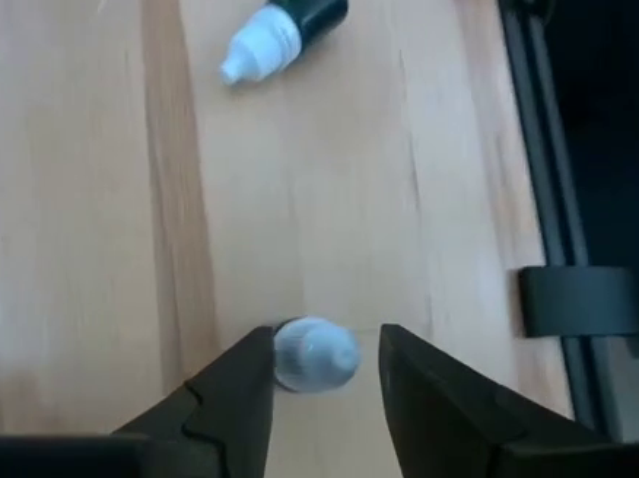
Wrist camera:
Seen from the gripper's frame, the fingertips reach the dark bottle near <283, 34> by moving 1.1 cm left, 7.3 cm up and 5.8 cm forward.
